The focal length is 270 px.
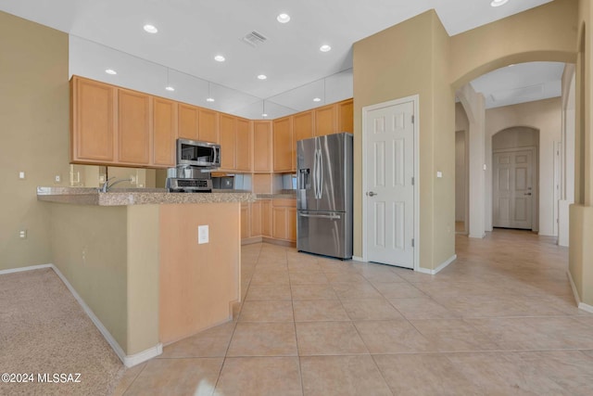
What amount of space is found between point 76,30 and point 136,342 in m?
4.21

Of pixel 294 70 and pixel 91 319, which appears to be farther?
pixel 294 70

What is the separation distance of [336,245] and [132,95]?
145 inches

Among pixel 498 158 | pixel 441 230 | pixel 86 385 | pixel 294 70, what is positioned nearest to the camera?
pixel 86 385

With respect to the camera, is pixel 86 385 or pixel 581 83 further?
pixel 581 83

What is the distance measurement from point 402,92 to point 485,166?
4.61m

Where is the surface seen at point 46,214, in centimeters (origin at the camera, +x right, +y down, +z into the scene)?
(-335, 22, 358)

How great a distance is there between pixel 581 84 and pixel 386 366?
10.4 feet

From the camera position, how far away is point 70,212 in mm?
2562

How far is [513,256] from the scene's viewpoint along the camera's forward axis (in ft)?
13.0

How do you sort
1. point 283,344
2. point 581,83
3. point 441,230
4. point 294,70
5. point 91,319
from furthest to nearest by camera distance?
point 294,70 > point 441,230 > point 581,83 > point 91,319 > point 283,344

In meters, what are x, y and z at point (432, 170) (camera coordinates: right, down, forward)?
(1.60, -0.33, 3.15)

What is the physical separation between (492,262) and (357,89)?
3004mm

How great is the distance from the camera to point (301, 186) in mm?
4332

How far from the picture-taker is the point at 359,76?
3748 millimetres

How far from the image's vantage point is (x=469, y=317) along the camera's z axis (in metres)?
2.01

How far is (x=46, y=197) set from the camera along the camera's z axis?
3.18 meters

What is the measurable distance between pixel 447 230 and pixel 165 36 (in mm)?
4656

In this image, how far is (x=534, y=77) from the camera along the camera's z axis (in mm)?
4945

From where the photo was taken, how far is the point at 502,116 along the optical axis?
6.66 metres

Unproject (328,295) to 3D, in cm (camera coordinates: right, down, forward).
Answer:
(30, 90, 247)

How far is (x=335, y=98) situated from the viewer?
16.5ft
